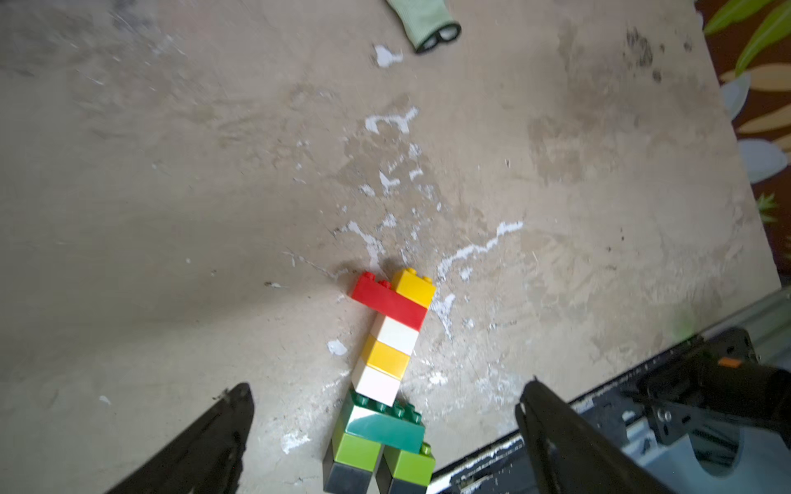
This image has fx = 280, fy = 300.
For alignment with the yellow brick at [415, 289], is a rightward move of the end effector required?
Yes
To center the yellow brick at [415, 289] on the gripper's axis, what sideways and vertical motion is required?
Right: 0.020 meters, down: 0.051 meters
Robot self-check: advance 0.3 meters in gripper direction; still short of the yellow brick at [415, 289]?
No
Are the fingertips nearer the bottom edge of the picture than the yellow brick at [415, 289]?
Yes
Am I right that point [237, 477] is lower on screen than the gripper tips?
Yes
